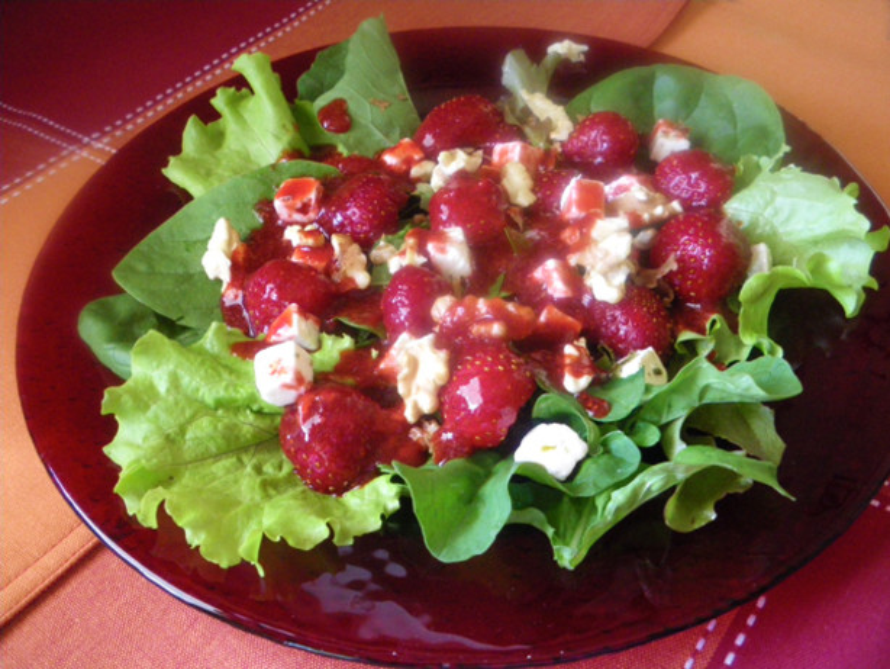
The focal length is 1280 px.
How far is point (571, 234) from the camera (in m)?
0.371
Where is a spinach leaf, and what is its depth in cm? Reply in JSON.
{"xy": [693, 108], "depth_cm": 43.0}
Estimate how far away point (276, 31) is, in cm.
53.8
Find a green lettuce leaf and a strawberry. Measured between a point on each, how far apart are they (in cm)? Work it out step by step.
Green lettuce leaf: at (222, 456), depth: about 34.0 cm
Strawberry: at (481, 399), depth: about 32.7 cm
Difference across the image: about 7.0 cm
Depth difference = 34.0 - 32.7 = 1.3 cm
Distance = sqrt(difference across the image^2 + depth difference^2) = sqrt(7.0^2 + 1.3^2) = 7.1 cm
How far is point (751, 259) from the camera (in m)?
0.373
